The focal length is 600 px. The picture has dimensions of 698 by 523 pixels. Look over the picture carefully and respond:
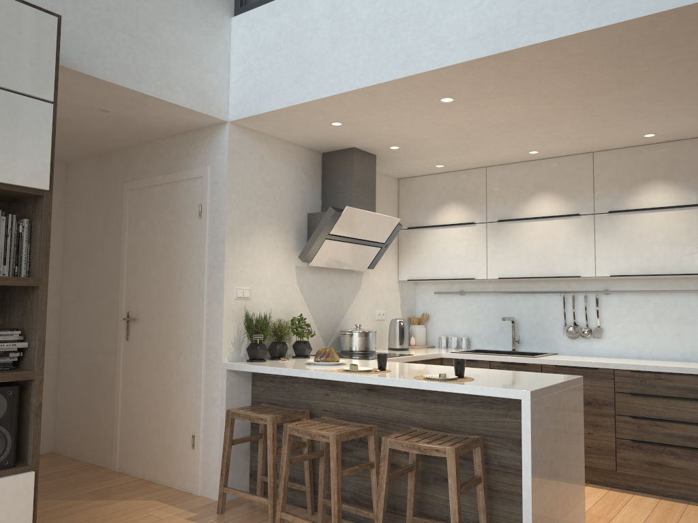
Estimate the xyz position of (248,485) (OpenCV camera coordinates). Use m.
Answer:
(-0.65, 1.44, 3.89)

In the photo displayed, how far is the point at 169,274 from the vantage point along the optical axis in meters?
4.18

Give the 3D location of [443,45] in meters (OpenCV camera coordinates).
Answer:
(0.47, -1.07, 3.01)

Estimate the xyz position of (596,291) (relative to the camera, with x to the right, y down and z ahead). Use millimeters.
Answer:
(1942, 232, 4737)

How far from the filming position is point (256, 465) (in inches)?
152

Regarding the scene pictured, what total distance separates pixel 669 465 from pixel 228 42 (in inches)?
156

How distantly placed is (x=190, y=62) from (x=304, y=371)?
199 centimetres

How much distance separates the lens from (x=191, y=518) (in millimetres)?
3425

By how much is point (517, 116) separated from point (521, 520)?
7.62ft

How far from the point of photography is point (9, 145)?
2.49m

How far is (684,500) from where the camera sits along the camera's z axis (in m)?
3.86

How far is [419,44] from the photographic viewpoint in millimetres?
3092

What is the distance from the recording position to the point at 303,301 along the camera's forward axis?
445 centimetres

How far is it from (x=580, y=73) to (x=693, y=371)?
208 centimetres

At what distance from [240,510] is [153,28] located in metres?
2.86

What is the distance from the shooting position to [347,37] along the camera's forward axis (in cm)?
338

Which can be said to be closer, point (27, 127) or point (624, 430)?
point (27, 127)

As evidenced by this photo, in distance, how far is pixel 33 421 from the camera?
2.54m

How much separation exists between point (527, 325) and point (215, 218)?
2.77 m

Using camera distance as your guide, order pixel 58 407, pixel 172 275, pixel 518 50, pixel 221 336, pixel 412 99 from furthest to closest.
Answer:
pixel 58 407
pixel 172 275
pixel 221 336
pixel 412 99
pixel 518 50

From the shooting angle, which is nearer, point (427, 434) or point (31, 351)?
point (31, 351)

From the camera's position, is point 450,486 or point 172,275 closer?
point 450,486

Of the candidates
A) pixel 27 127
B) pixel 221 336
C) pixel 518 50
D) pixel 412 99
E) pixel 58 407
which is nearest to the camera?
pixel 27 127
